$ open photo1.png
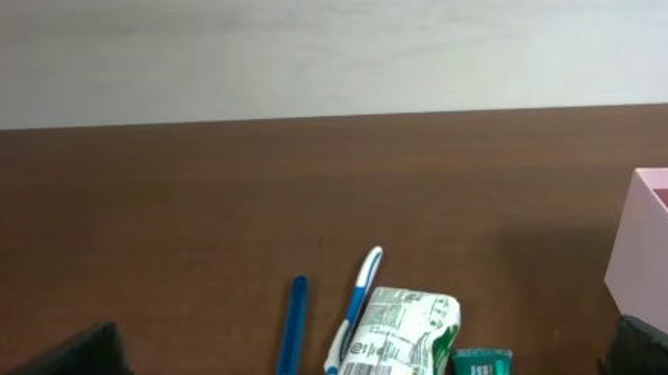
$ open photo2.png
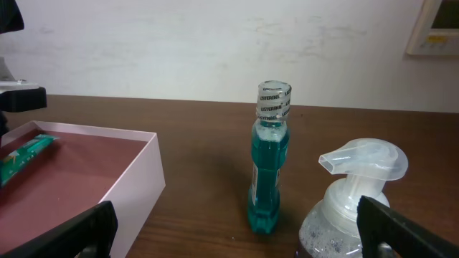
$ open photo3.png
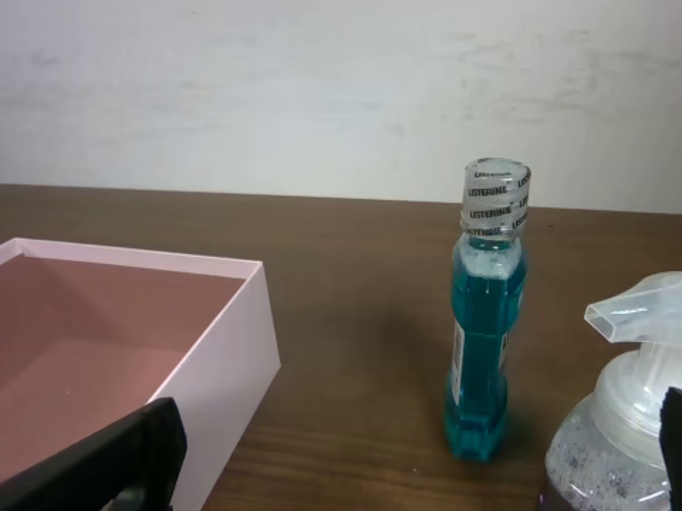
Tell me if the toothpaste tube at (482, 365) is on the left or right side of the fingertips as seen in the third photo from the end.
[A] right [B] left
[A] right
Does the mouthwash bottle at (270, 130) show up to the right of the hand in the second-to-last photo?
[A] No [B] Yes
[B] Yes
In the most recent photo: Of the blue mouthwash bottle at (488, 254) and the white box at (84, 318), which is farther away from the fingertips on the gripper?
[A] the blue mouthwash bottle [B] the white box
[B] the white box
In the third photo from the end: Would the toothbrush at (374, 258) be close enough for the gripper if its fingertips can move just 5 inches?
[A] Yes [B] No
[B] No
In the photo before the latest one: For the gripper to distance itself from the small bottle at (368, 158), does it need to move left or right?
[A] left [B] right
[A] left
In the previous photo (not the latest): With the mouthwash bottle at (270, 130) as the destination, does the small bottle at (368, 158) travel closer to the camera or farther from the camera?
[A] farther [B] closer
[A] farther
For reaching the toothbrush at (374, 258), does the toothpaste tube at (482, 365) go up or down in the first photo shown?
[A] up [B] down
[A] up
